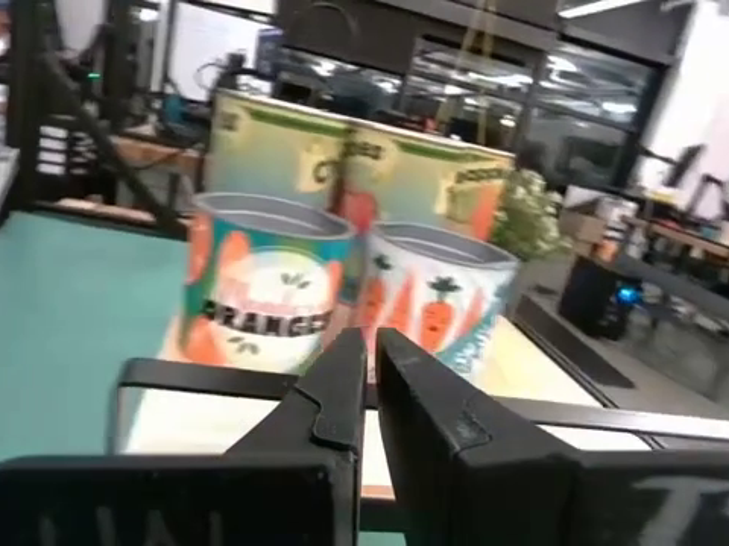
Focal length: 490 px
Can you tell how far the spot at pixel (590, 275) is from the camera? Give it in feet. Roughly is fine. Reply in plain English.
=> The camera is 12 feet from the spot at pixel (590, 275).
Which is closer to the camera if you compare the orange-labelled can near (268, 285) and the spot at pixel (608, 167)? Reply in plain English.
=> The orange-labelled can near (268, 285) is nearer.
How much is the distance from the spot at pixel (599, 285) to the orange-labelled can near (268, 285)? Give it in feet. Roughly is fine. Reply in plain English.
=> About 13 feet.
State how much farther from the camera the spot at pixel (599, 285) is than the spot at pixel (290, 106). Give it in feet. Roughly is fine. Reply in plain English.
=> About 11 feet.
